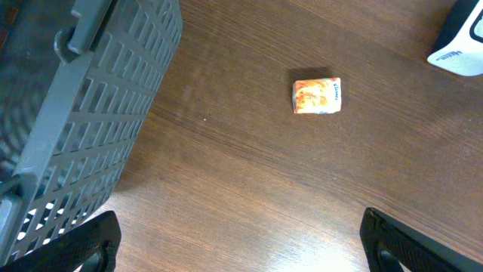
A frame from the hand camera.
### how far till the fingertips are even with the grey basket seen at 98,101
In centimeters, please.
13.6 cm

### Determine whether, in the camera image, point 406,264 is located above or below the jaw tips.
below

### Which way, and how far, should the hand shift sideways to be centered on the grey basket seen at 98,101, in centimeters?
12.7 cm to the left

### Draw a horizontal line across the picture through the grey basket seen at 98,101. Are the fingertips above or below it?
below

